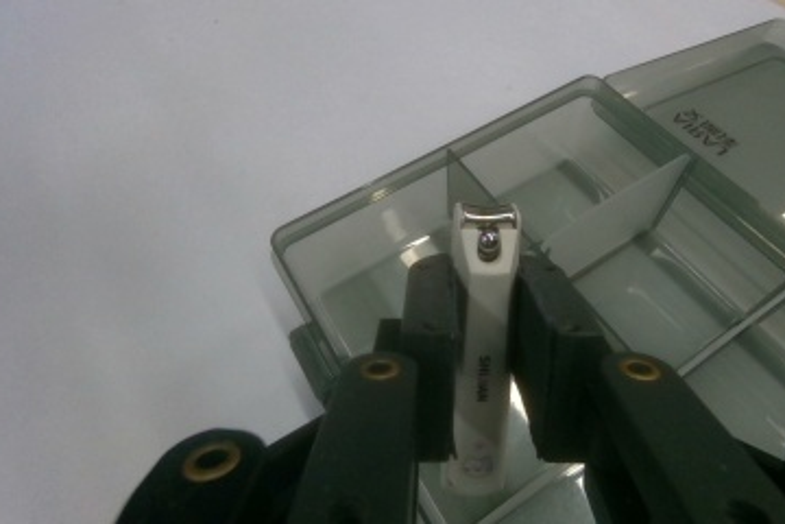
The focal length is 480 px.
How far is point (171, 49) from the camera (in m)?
0.255
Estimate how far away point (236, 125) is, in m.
0.224
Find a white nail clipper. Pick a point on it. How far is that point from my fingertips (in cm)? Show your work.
Where the fingertips would meet: pixel (474, 289), depth ≈ 11.2 cm
White nail clipper: pixel (485, 225), depth ≈ 8.3 cm
Ahead = object depth − fingertip depth = 8.3 − 11.2 = -2.9 cm
Right of the fingertips ≈ -0.1 cm
Down from the fingertips ≈ -1.3 cm
Total distance = √(ahead² + right² + down²) = √((-2.9)² + (-0.1)² + (-1.3)²) = 3.2 cm
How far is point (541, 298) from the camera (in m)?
0.080
